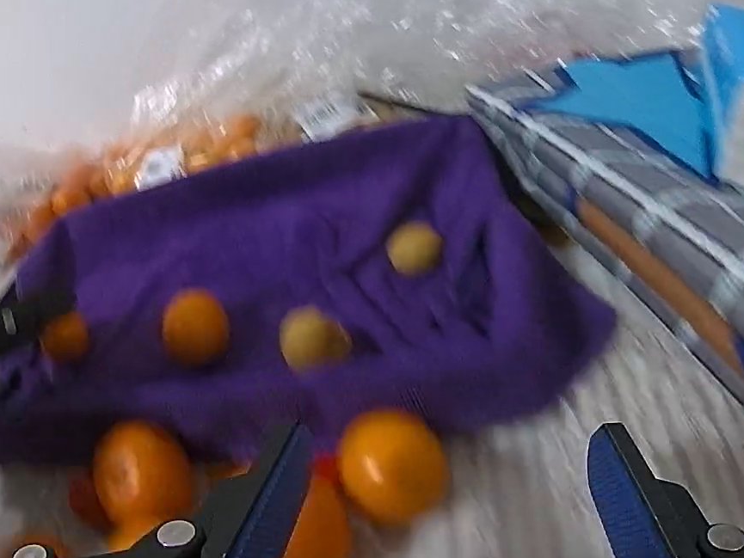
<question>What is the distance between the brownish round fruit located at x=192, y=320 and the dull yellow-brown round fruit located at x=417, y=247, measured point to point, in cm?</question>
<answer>It's about 10.8 cm.</answer>
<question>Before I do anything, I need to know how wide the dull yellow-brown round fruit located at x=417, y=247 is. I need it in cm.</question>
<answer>Maybe 2.6 cm.</answer>
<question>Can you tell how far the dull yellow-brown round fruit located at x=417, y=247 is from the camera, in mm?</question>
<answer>The depth is 241 mm.</answer>
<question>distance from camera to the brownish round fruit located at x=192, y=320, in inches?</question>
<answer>I'd say 8.5 in.</answer>
